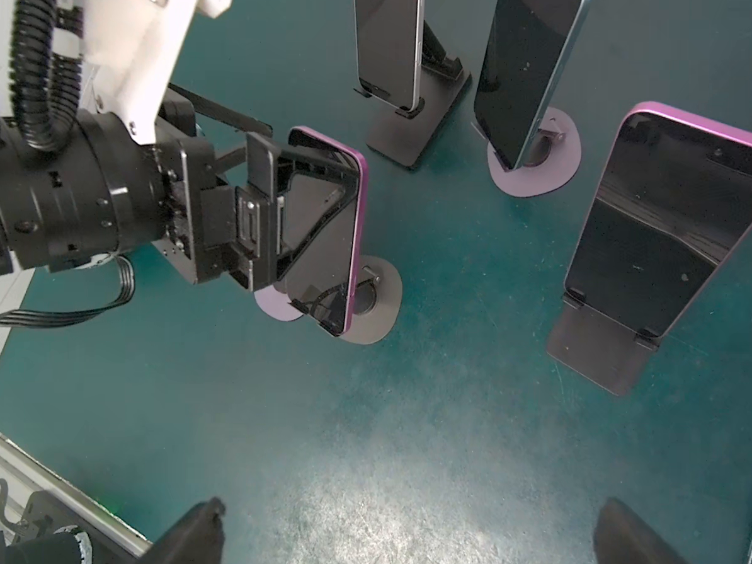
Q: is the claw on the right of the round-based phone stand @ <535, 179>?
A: No
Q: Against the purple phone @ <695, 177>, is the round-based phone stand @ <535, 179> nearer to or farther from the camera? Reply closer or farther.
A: farther
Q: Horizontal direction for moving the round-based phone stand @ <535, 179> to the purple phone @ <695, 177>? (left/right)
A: right
